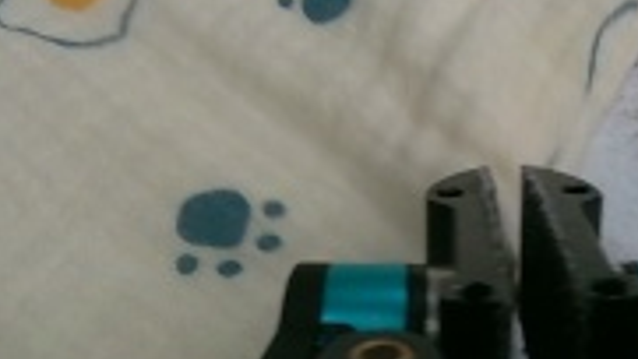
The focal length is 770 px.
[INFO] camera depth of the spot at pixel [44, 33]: 5.5in
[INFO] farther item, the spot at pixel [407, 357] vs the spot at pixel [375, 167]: The spot at pixel [375, 167]
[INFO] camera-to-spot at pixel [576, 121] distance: 4.9in
